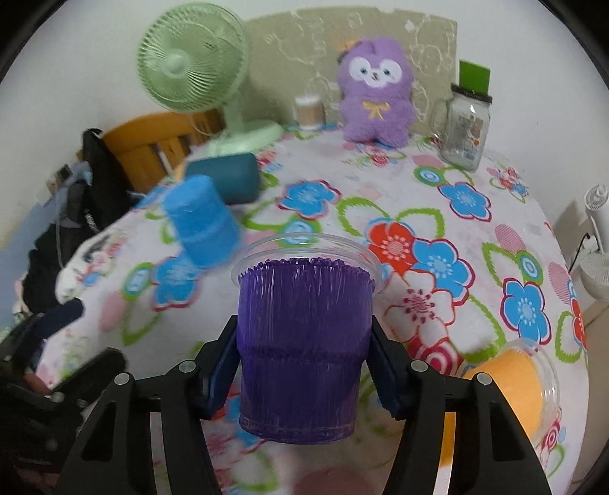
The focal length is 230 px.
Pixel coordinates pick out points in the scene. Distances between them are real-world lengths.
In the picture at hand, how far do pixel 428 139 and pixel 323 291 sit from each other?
47.1cm

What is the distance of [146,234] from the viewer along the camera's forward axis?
0.955 feet

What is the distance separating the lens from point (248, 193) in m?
0.28

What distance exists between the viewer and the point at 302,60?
36.0cm

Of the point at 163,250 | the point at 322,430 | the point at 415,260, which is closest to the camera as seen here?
the point at 322,430

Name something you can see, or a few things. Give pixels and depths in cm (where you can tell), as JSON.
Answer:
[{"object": "tabletop", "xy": [381, 198], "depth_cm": 27.1}, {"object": "orange cup", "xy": [510, 385]}, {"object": "purple cup", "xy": [301, 343], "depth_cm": 8.1}]

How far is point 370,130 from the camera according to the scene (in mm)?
351

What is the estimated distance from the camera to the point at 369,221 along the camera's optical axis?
248 mm

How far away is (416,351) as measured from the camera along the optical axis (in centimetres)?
15.4

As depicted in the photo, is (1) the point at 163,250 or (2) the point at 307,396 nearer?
(2) the point at 307,396

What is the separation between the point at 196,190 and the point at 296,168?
191mm

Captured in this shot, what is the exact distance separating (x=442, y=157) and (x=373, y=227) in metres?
0.23

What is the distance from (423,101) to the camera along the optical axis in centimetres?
35.3

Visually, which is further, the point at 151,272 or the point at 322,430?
the point at 151,272

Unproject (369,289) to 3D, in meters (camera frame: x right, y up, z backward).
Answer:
(0.030, -0.013, -0.102)

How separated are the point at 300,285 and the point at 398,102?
39.1 centimetres

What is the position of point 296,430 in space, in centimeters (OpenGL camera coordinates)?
(-0.2, -6.4, -7.1)

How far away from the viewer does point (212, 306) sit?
203mm
